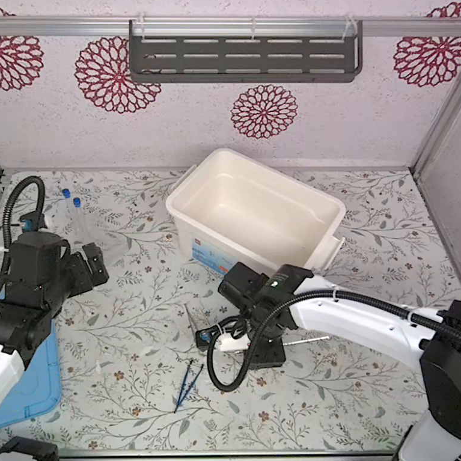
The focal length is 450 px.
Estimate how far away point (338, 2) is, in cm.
93.0
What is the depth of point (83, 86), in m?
1.083
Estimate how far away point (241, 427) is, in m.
0.821
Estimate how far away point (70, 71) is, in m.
1.044
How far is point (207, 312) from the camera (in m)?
0.968
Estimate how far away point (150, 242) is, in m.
1.089
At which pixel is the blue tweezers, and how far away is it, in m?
(183, 392), 0.858 m
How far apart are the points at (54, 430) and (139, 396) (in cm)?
16.3
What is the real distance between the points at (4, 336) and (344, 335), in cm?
41.3
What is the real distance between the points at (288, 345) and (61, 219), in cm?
62.4
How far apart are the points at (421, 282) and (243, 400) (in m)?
0.501
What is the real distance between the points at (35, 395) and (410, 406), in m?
0.712
